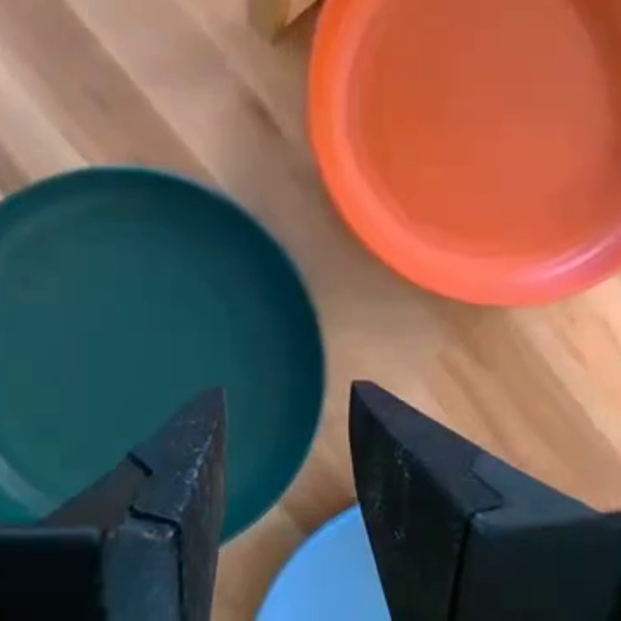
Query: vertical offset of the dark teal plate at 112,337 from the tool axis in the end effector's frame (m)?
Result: 0.058 down
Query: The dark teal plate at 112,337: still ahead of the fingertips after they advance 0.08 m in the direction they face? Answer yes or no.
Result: Yes.
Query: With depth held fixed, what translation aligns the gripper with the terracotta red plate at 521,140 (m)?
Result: 0.135 right and 0.037 up
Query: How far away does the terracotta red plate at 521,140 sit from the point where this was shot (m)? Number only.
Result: 0.284
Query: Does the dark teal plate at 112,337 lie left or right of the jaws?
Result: left
